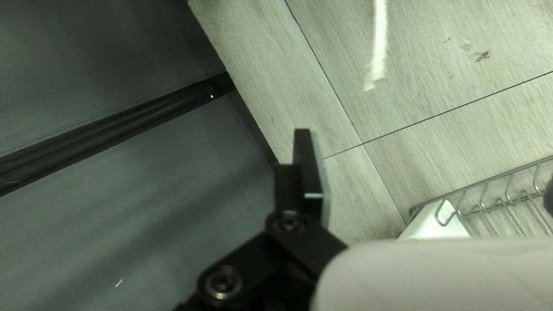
Operator: So how far away from us is the point at column 237, row 197 in this picture, in m?
Robot: around 0.67 m
Operator: Looking at this photo, what's the depth of the point at column 538, row 53, in m?
Robot: around 0.39 m
Operator: what is distance of the point at column 373, row 134 to the camera
I need it in m.
Robot: around 0.54 m
Operator: From the camera's viewpoint, is the point at column 374, row 32 closer in than the point at column 253, row 78? Write 1 for yes and 0 for no.
Robot: 1
